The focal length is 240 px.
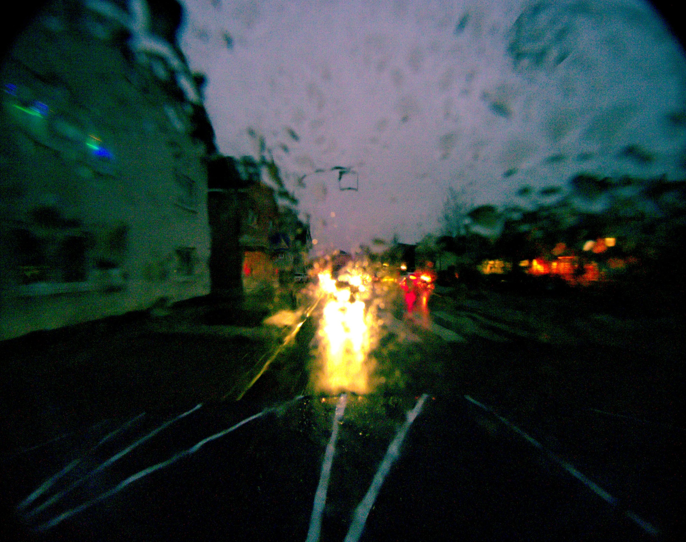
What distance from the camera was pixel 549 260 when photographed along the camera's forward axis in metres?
15.4

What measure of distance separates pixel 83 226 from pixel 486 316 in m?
11.9

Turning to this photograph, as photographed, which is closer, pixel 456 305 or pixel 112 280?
pixel 112 280

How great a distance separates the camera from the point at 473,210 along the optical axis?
523 inches

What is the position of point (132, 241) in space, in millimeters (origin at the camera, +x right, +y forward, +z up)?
(-5784, 6586, 872)

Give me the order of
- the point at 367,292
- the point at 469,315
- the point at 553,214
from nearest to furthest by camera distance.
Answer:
the point at 469,315, the point at 367,292, the point at 553,214

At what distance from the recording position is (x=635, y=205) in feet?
77.5

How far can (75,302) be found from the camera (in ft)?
16.6

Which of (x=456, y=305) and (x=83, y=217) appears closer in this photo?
(x=83, y=217)

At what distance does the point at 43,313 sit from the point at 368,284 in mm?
39879

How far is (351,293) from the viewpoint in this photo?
1558 centimetres

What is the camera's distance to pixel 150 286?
725 centimetres

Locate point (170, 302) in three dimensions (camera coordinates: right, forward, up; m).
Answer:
(-5.90, 8.18, -0.96)

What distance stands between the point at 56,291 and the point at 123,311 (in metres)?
1.64

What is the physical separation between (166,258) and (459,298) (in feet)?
43.9

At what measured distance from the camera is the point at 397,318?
8.77 m

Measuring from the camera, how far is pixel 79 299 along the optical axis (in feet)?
16.6

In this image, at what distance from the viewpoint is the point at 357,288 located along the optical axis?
1566 centimetres

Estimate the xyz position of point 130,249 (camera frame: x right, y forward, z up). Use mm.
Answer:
(-5767, 6483, 643)

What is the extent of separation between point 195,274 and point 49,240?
17.4 feet

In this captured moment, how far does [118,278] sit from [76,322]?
1.42 metres

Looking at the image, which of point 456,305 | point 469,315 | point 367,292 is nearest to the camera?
point 469,315

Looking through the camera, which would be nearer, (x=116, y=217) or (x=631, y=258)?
(x=116, y=217)
